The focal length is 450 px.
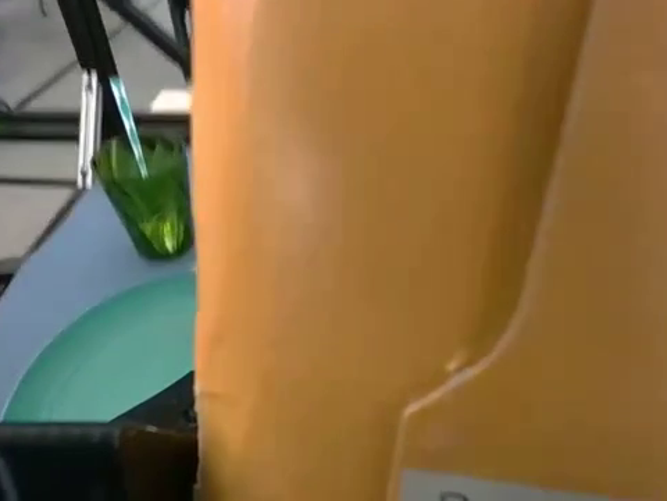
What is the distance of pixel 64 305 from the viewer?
41.4 cm

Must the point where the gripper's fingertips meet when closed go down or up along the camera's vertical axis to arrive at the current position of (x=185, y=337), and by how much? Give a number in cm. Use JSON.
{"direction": "down", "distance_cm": 5.6}

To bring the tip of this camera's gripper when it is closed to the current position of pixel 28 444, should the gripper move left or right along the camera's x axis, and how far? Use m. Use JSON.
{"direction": "left", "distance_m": 0.031}

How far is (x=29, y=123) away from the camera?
2.153 feet

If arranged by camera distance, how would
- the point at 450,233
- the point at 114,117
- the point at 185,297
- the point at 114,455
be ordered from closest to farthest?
1. the point at 114,455
2. the point at 450,233
3. the point at 185,297
4. the point at 114,117

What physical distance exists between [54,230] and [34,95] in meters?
2.719

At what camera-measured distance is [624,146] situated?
0.050 meters

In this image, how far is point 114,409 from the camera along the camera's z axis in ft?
1.093

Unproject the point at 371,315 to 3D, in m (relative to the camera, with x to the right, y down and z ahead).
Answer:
(0.005, 0.008, 0.057)

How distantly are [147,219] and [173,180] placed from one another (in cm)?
4.5

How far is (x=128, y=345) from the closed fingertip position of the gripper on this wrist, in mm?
323

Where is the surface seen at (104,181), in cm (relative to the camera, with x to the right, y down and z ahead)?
(-20.2, -6.1, 38.9)

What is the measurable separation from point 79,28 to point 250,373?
62.5 cm

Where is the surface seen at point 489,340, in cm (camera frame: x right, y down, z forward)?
(1.9, 1.1, 5.4)

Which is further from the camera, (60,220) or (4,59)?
(4,59)

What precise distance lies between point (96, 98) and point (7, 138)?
20.4 centimetres

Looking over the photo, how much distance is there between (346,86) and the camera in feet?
0.176

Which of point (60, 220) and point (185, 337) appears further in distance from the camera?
point (60, 220)

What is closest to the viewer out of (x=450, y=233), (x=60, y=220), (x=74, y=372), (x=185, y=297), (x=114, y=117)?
(x=450, y=233)

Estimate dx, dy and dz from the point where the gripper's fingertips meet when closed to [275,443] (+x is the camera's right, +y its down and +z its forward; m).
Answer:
(-0.016, 0.008, -0.048)

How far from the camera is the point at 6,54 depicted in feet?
9.915

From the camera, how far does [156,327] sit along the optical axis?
1.254ft

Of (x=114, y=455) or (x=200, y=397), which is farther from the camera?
(x=200, y=397)

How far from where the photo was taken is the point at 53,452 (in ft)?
0.111

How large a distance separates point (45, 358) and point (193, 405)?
0.343 meters

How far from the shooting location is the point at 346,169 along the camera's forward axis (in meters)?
0.055
